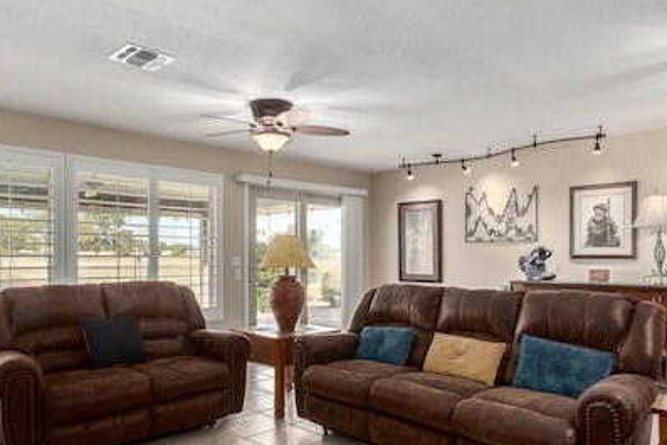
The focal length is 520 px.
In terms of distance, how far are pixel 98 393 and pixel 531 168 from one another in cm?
501

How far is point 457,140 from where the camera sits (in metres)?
5.70

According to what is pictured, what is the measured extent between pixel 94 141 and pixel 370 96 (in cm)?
270

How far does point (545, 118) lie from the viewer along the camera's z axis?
4806 mm

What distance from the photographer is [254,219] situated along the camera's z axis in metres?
6.33

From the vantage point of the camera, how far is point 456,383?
3159 millimetres

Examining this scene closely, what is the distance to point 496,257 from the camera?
20.9ft

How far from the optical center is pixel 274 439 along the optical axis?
11.5 ft

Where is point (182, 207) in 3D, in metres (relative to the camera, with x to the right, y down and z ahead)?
(-1.62, -0.15, 5.58)

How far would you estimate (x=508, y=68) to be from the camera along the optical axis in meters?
3.53

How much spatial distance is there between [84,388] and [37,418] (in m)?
0.29

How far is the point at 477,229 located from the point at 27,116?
499cm

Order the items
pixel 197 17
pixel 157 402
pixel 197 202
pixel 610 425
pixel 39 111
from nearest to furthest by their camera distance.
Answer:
pixel 610 425 < pixel 197 17 < pixel 157 402 < pixel 39 111 < pixel 197 202

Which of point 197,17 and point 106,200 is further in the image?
point 106,200

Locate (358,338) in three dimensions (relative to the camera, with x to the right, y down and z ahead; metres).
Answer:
(0.20, 0.91, 4.00)

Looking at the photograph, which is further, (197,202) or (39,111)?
(197,202)

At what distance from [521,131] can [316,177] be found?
2.76m

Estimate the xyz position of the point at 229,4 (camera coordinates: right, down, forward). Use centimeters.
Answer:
(-51, -107, 264)

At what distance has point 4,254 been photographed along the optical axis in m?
4.32

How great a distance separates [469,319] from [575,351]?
30.0 inches

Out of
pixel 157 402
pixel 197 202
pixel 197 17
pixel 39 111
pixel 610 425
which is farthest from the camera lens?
pixel 197 202

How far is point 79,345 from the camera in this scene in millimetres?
3653
